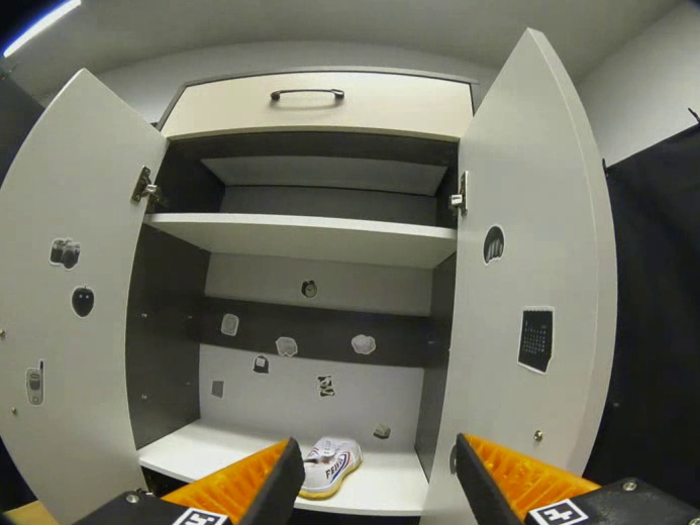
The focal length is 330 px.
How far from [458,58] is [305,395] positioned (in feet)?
7.600

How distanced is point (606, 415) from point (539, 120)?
934 mm

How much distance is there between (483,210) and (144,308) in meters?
0.549

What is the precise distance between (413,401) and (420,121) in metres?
0.624

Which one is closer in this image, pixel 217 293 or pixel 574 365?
pixel 574 365

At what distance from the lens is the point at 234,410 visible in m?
0.644

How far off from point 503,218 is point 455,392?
23.6 centimetres

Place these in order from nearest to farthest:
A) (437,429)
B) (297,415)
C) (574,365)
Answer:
(574,365), (437,429), (297,415)

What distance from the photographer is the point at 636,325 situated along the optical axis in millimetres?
614

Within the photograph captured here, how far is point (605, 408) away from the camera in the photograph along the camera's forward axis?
613 millimetres

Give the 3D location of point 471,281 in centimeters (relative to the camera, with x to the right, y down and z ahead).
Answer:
(14.0, 2.3, 35.3)

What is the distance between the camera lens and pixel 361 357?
662 millimetres

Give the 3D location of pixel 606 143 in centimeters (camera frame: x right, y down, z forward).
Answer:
(138.5, -79.9, 124.5)

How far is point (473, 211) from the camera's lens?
0.376 metres

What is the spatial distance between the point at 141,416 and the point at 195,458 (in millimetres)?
130

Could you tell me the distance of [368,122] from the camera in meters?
0.459

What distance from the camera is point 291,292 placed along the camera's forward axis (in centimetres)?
70.1

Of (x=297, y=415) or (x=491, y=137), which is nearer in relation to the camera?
(x=491, y=137)

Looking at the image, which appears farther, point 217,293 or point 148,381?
point 217,293

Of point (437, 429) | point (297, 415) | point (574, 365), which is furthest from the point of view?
point (297, 415)

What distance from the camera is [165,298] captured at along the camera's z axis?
545 mm

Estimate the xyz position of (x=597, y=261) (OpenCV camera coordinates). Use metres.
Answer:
(0.130, -0.004, 0.134)

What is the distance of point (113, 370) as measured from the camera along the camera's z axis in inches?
14.58
